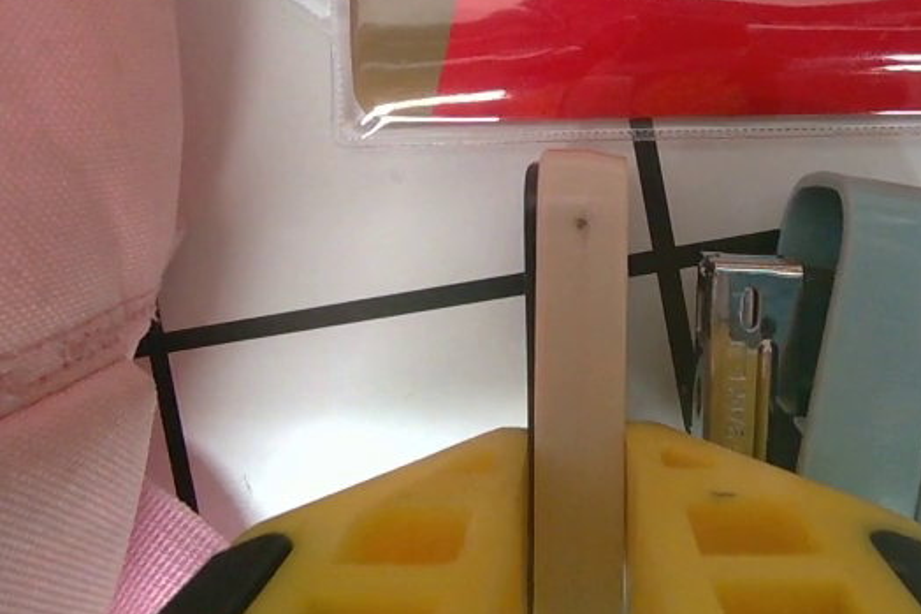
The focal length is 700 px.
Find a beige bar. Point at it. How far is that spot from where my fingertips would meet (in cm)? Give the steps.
Where the fingertips would meet: at (577, 462), depth ≈ 9.3 cm
Beige bar: at (579, 287), depth ≈ 8.3 cm
Forward = object depth - fingertip depth = 8.3 - 9.3 = -1.0 cm
Right of the fingertips ≈ 0.0 cm
Down from the fingertips ≈ -2.5 cm
Straight-line distance = √(forward² + right² + down²) = √((-1.0)² + 0.0² + (-2.5)²) = 2.7 cm
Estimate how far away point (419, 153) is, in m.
0.127
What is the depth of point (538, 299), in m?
0.083
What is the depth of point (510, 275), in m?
0.125
